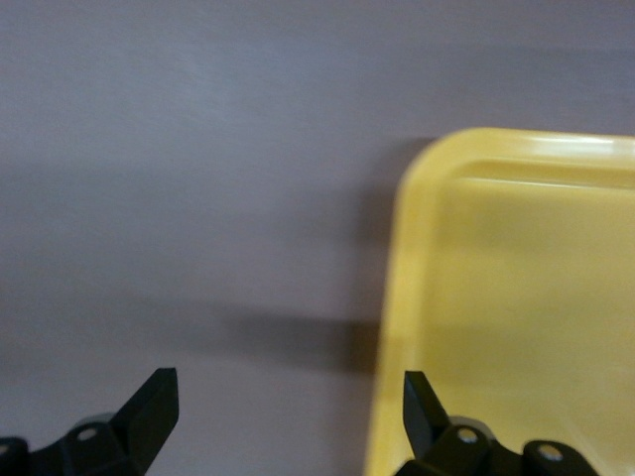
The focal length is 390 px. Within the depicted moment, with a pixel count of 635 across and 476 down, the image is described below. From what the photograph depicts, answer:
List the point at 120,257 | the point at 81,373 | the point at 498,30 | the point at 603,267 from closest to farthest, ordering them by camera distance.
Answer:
the point at 498,30, the point at 603,267, the point at 120,257, the point at 81,373

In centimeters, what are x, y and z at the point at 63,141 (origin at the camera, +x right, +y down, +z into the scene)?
(-14.6, -5.6, 21.7)

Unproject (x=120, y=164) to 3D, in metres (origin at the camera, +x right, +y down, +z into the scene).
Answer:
(-0.114, -0.043, 0.218)

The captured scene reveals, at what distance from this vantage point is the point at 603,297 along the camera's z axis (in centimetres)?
21.2

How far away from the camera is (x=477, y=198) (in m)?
0.205

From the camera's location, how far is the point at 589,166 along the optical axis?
17.5cm

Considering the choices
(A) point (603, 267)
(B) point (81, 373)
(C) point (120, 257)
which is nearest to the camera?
(A) point (603, 267)

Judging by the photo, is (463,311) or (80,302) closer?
(463,311)

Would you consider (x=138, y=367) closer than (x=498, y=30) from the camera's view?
No

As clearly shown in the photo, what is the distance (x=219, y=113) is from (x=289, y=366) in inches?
6.07

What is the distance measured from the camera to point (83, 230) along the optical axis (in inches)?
9.00

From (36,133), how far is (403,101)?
20.7 centimetres

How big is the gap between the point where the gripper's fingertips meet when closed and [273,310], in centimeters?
7.1

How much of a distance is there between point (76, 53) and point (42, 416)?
0.237 m

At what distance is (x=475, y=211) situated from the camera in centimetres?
20.7

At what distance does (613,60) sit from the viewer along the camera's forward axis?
186mm

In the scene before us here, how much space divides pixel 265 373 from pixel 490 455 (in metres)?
0.165

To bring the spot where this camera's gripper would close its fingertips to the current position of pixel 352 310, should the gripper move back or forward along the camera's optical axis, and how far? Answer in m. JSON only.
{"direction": "forward", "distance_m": 0.062}

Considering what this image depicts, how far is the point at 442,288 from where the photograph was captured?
0.217 meters

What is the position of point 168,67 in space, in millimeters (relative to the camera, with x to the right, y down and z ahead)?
(-81, -92, 204)

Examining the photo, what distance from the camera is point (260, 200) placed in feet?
0.708

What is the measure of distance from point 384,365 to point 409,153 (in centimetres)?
11.4

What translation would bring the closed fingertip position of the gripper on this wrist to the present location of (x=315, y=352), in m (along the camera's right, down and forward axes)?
(0.008, 0.009, 0.070)

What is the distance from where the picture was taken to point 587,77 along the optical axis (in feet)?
0.619

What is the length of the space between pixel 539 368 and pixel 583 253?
0.072m

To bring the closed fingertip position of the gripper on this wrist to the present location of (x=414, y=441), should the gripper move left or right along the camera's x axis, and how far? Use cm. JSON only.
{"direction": "right", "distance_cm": 4.3}

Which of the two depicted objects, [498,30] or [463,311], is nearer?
[498,30]
